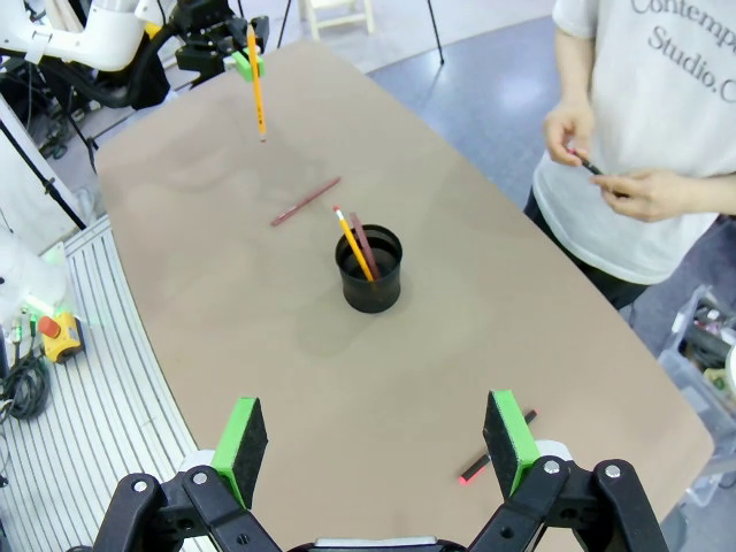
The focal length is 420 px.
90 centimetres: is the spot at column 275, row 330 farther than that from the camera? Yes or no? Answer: No.
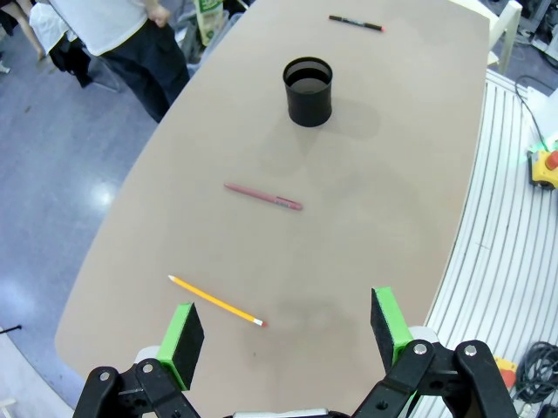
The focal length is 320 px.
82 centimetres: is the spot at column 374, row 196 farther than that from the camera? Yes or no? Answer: No.
